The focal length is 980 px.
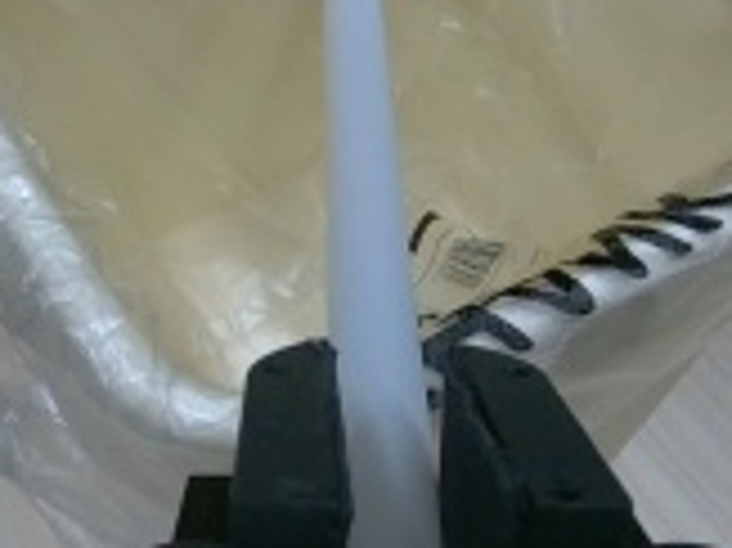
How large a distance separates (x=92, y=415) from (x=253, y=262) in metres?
0.168

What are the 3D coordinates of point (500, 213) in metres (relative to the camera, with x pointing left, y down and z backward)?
(-0.039, -0.017, -0.291)

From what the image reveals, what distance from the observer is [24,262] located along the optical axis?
0.147 meters

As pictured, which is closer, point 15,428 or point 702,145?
point 15,428

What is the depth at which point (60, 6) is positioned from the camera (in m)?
0.237

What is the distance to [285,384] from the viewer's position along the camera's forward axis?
3.74 inches

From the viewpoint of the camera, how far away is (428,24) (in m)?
0.285

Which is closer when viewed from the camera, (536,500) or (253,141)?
(536,500)

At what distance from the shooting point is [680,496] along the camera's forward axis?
0.291m

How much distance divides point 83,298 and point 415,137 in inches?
7.23

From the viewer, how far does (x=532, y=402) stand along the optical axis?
92 millimetres

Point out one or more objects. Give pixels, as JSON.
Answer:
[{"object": "white straw", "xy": [374, 271]}]

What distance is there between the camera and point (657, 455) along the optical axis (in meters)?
0.298

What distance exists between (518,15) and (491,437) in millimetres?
186

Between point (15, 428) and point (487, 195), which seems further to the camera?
point (487, 195)

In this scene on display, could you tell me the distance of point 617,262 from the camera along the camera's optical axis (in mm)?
151

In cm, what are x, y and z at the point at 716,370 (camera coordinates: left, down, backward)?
(-11.1, 3.1, -31.7)

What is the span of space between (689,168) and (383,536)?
0.161 meters
